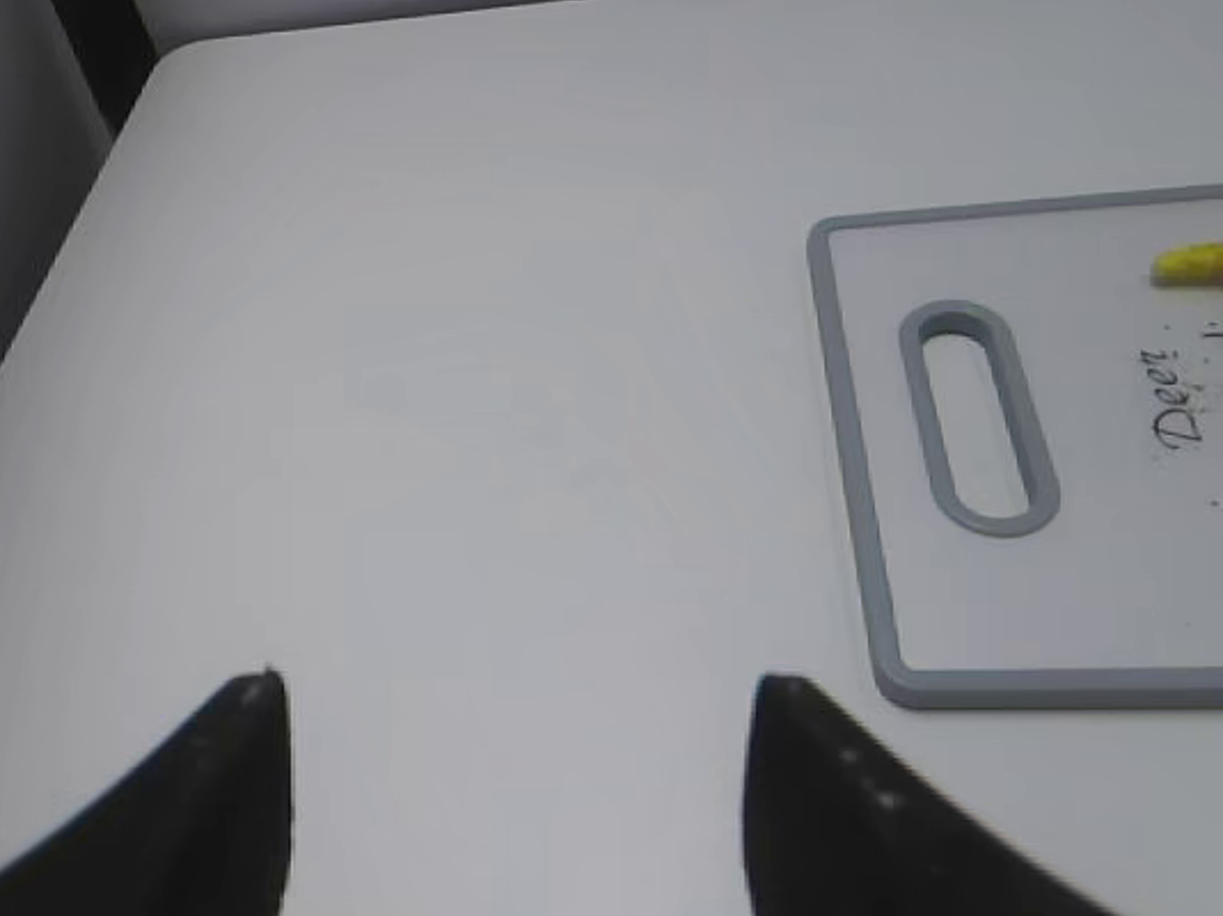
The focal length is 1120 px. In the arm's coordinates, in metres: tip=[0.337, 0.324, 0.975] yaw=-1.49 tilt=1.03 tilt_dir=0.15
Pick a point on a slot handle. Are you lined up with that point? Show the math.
Slot handle: pixel (985, 417)
Spot straight below the gripper: below the image
Error right in the image: about 0.149 m
Error up in the image: about 0.220 m
Image right, in the arm's axes = (cos(yaw), sin(yaw)) = (cos(-1.49), sin(-1.49)) = (0.081, -0.997)
Image up, in the arm's axes = (-sin(yaw), cos(yaw)) = (0.997, 0.081)
Move = error right * image right + error up * image up = 0.149 * (0.081, -0.997) + 0.220 * (0.997, 0.081) = (0.231, -0.131) m
Goal = tip + move = (0.337, 0.324) + (0.231, -0.131) = (0.568, 0.193) m
Distance to move = sqrt(0.231^2 + (-0.131)^2) = 0.266 m
Lined up (within 0.02 m)? 0.266 >= 0.02, so no
